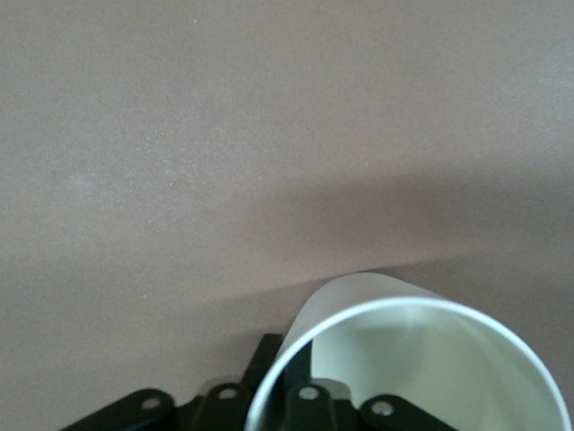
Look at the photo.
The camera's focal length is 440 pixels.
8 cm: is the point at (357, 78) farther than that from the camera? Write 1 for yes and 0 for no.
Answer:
1
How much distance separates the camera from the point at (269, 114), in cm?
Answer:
That's 18 cm.
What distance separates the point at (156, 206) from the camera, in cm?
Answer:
The depth is 19 cm.
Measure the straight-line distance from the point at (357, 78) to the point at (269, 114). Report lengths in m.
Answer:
0.04 m
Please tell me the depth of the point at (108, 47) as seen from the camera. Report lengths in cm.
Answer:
It's 18 cm away.
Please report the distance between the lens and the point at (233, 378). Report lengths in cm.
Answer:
Looks like 19 cm.
